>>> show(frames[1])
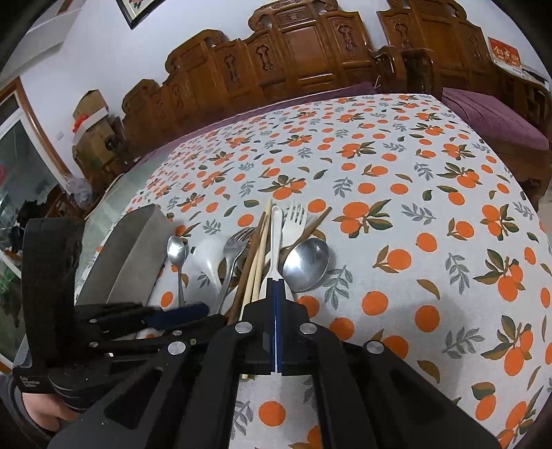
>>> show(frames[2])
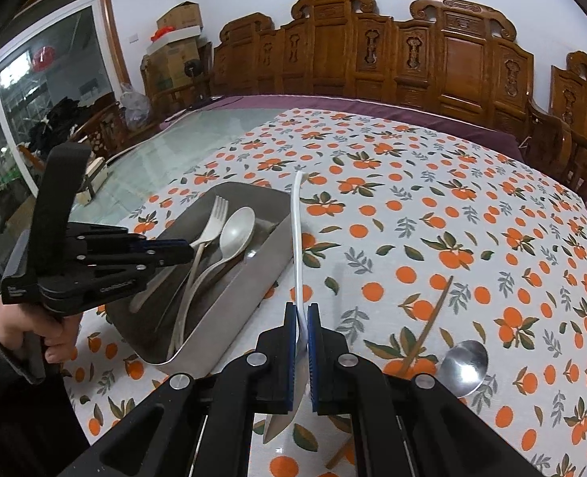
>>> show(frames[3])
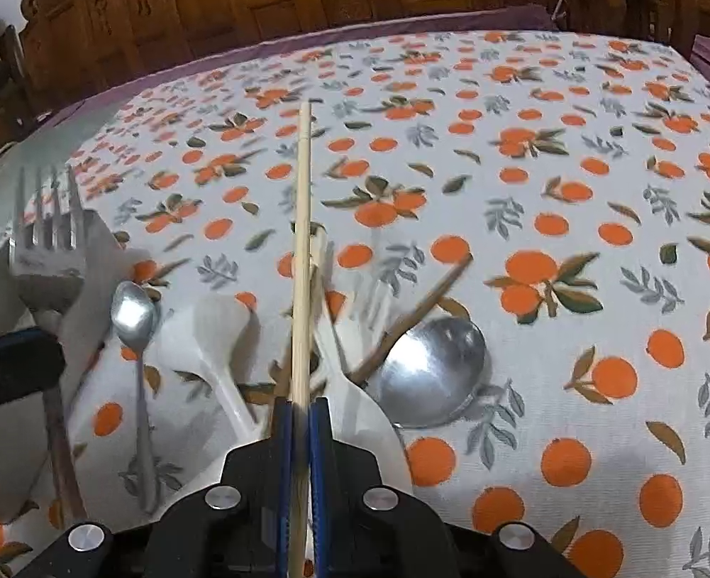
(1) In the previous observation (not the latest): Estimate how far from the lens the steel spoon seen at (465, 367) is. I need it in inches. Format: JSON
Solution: {"estimate_in": 5.3}
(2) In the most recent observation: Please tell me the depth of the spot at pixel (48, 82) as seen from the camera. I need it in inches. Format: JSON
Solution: {"estimate_in": 56.4}
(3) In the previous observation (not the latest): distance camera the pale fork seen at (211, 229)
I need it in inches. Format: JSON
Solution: {"estimate_in": 10.6}
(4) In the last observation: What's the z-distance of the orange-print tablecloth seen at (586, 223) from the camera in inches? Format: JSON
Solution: {"estimate_in": 8.9}
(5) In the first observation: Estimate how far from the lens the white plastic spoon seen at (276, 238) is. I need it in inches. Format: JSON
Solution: {"estimate_in": 8.2}
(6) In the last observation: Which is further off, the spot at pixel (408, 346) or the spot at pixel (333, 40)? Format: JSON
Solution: {"estimate": "spot at pixel (333, 40)"}
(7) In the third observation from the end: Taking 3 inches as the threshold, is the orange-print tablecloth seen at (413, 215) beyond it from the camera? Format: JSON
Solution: {"estimate": true}
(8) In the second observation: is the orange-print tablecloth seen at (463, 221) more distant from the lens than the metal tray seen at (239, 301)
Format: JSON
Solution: {"estimate": true}
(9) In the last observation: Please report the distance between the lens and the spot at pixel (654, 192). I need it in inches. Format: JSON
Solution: {"estimate_in": 9.1}
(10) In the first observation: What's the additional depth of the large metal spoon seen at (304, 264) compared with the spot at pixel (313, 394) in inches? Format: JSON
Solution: {"estimate_in": 1.9}
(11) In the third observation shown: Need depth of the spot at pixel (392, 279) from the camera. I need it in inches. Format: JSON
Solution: {"estimate_in": 8.9}
